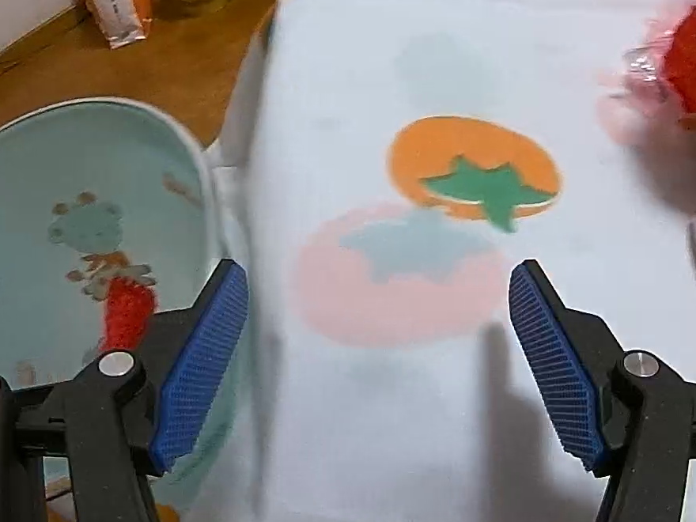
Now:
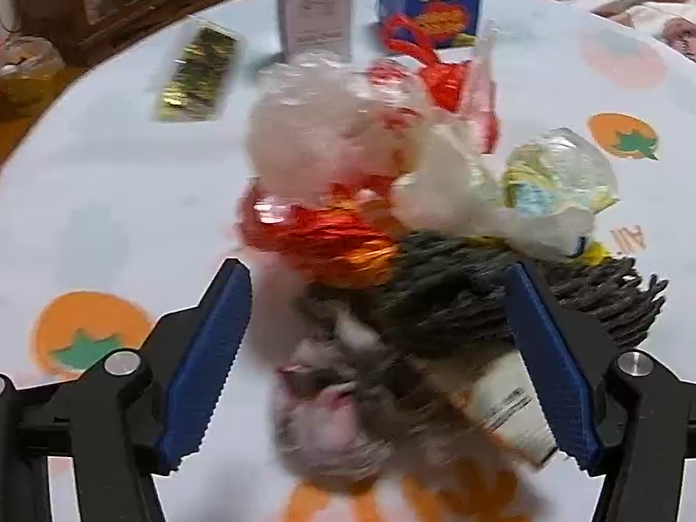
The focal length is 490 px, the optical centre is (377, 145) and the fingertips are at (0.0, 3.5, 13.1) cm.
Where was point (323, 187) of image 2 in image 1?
out of view
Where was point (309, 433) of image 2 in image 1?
out of view
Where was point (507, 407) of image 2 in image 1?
out of view
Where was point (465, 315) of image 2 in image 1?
out of view
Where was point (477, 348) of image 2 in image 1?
out of view
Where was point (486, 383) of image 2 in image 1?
out of view
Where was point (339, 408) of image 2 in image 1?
out of view
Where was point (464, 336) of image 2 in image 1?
out of view
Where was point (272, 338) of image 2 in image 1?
[676, 182]
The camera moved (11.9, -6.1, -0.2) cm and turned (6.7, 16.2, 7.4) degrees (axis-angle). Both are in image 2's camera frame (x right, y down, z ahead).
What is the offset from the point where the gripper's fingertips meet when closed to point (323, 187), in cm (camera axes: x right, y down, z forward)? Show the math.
Same point in image 1: out of view, so can't triangulate
Depth by eye: about 17.4 cm
Right of the camera = (x - centre x) * depth / focal length = (323 - 377) * 17.4 / 490 = -1.9 cm
Down from the camera = (y - centre y) * depth / focal length = (187 - 145) * 17.4 / 490 = 1.5 cm
From the fingertips = (right, down, depth) - fingertips = (-1.9, 1.5, 17.4) - (0.0, 3.5, 13.1) = (-1.9, -2.0, 4.3) cm
Between the fingers? no
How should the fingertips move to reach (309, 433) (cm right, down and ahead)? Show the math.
Same point in image 1: out of view, so can't triangulate
Depth by eye: about 15.2 cm
Right of the camera: about -2.4 cm
Down from the camera: about 10.3 cm
From the fingertips = (right, down, depth) - fingertips = (-2.4, 10.3, 15.2) - (0.0, 3.5, 13.1) = (-2.4, 6.8, 2.1) cm
Between the fingers? no
